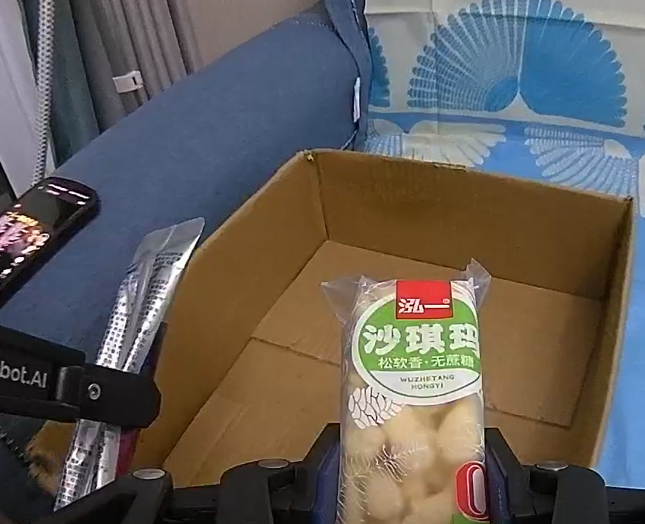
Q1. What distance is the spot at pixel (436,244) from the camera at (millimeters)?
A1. 469 mm or so.

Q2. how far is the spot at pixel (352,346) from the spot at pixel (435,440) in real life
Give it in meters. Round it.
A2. Estimated: 0.03 m.

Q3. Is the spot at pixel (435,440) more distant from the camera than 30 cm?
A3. no

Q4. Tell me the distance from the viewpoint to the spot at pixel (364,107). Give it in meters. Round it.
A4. Roughly 0.70 m from the viewpoint.

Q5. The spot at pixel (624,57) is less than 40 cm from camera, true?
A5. no

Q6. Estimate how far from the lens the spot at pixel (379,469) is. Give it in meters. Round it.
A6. Close to 0.12 m.

